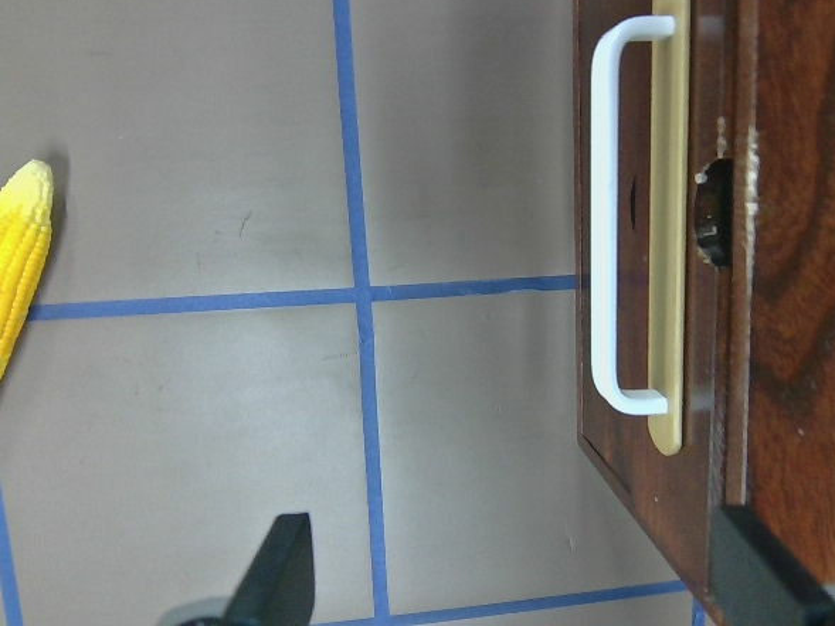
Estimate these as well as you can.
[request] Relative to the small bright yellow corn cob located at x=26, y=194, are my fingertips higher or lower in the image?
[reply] lower
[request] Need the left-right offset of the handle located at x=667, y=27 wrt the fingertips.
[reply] 7.1 cm right
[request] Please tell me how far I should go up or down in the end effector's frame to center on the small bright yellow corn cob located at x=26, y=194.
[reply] 8.6 cm up
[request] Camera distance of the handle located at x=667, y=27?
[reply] 26.5 cm
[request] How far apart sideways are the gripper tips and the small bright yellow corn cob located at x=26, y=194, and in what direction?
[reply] 25.8 cm left
